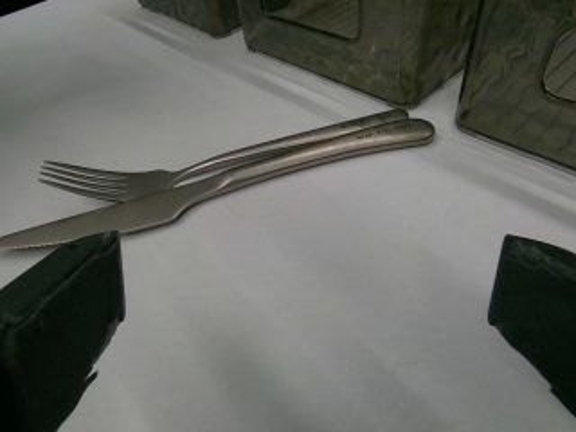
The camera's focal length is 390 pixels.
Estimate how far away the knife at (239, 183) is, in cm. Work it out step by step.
True size ≈ 20.7 cm
Edges: (24, 247), (432, 127)
Size in the image = √((432 - 24)² + (247 - 127)²) = 425 px
Distance = focal length · true size / size in the image = 390 · 20.7 / 425 = 19.0 cm
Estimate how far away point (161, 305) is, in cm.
15.7
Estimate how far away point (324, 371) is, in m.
0.129
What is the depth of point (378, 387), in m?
0.123
